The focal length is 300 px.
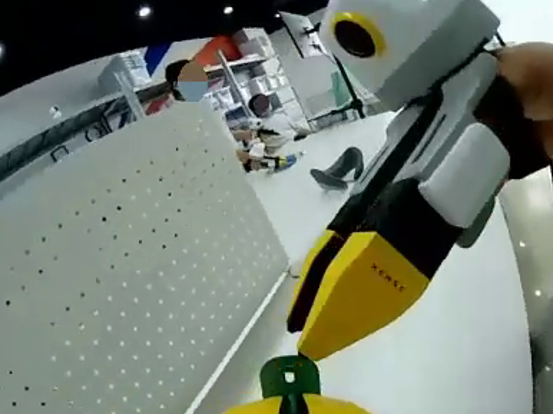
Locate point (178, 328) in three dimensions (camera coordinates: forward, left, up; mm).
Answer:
(369, 134, -160)

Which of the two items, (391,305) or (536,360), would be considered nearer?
(391,305)

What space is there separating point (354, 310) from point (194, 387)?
37.4cm

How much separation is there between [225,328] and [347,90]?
1.98m

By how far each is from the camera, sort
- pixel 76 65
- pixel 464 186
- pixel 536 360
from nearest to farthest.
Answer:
1. pixel 464 186
2. pixel 536 360
3. pixel 76 65

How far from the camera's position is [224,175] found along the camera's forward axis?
1.635 ft

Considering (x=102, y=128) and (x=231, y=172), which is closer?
(x=231, y=172)

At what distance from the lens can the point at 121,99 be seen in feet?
8.00

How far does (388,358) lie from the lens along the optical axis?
307mm

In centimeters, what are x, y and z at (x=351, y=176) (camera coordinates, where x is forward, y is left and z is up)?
(92.4, -23.2, 9.7)

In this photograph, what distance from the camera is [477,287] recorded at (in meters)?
0.33

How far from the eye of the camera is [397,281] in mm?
89

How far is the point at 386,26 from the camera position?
4.07 inches

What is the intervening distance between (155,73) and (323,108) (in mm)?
2310

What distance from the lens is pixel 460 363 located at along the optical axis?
25.2 centimetres

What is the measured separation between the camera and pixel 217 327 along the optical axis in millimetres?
423

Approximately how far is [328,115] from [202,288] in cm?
181.9

